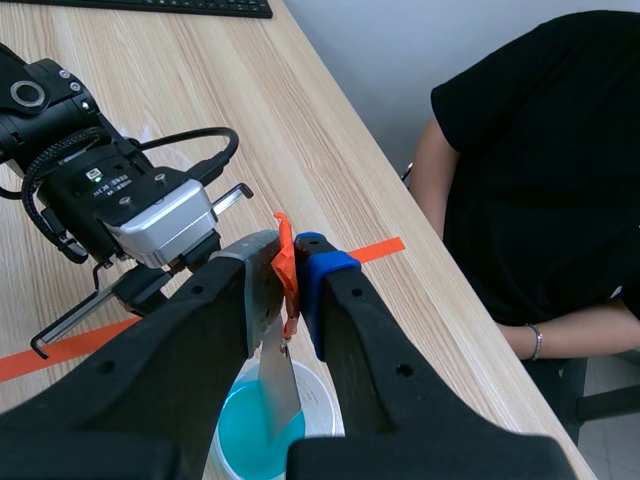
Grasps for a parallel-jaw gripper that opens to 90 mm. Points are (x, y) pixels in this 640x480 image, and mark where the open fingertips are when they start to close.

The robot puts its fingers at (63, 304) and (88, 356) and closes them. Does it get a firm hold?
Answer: Yes

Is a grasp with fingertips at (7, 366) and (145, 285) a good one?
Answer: Yes

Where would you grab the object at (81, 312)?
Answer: [[69, 302], [94, 343]]

